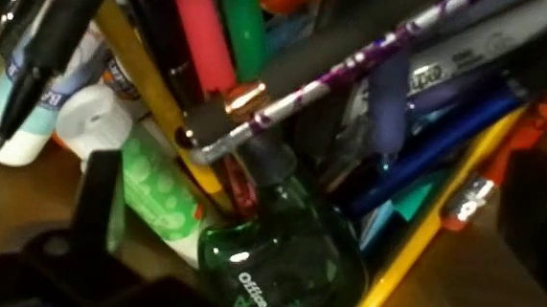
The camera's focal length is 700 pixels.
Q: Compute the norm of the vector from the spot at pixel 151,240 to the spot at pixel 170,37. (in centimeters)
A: 7.5 cm.
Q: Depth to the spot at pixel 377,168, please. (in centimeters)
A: 22.3 cm.
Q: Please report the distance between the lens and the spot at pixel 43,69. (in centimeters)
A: 14.8 cm.
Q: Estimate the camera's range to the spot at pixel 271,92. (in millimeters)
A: 183 mm.
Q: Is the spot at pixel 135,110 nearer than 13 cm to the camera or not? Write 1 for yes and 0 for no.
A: 0
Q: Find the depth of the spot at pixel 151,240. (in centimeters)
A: 22.6 cm.
